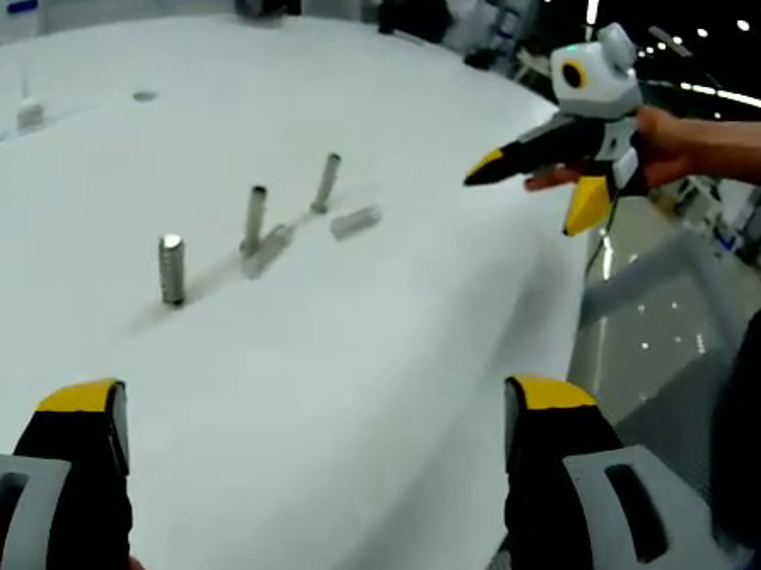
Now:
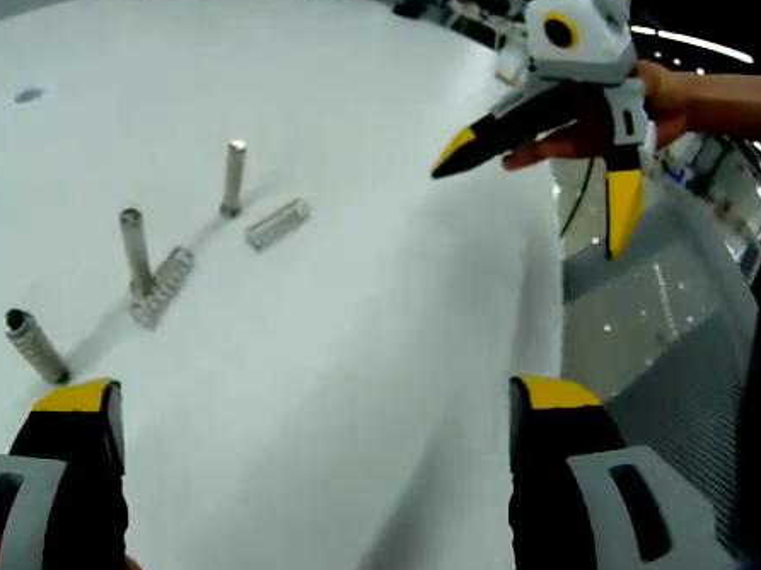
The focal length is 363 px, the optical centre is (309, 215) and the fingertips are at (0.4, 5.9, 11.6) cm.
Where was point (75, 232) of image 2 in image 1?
[194, 204]
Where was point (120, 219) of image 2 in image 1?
[252, 191]
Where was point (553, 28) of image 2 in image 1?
[568, 72]
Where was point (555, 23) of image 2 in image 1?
[569, 67]
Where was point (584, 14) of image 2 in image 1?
[591, 61]
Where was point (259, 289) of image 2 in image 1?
[338, 272]
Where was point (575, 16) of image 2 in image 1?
[584, 62]
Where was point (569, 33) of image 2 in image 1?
[579, 76]
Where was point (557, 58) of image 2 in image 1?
[571, 97]
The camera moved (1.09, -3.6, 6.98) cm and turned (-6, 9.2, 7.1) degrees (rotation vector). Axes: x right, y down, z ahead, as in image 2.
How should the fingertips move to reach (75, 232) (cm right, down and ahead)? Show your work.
In image 1: (194, 204)
Lens distortion: too large to triangulate
Depth ≈ 20.8 cm
Right of the camera ≈ -15.8 cm
Down from the camera ≈ 1.2 cm
Offset = (right, down, depth) − fingertips = (-15.8, 1.2, 20.8) − (0.4, 5.9, 11.6) = (-16.2, -4.7, 9.2) cm
If I closed now, would that point be between the fingertips? no
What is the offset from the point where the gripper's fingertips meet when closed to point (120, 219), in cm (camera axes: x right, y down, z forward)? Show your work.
In image 1: (252, 191)
Lens distortion: too large to triangulate
Depth ≈ 15.7 cm
Right of the camera ≈ -9.1 cm
Down from the camera ≈ 0.2 cm
Offset = (right, down, depth) − fingertips = (-9.1, 0.2, 15.7) − (0.4, 5.9, 11.6) = (-9.5, -5.7, 4.1) cm
If I closed now, would that point be between the fingertips? no
